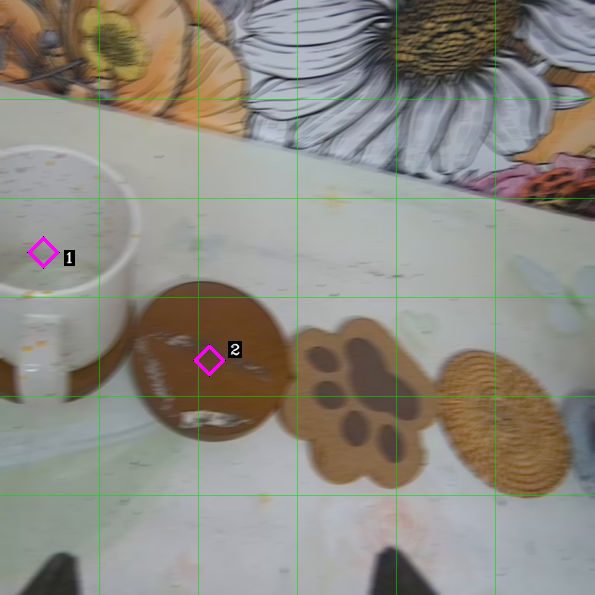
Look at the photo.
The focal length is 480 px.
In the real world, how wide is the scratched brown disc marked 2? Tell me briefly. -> Maybe 10.8 centimetres.
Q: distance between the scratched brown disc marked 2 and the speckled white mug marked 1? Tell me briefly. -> Close to 12.6 centimetres.
